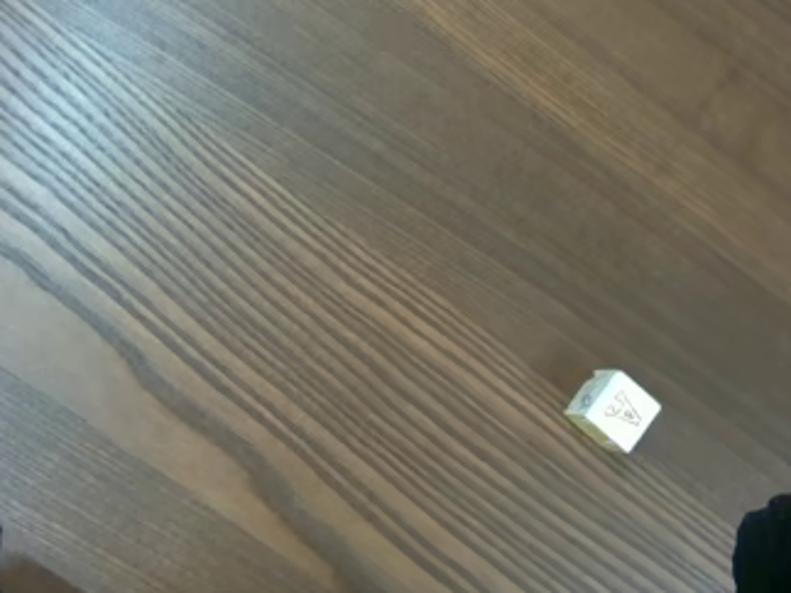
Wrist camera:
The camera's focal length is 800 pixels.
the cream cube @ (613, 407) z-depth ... 394 mm
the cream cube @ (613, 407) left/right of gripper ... right
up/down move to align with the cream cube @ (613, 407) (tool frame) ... down 167 mm
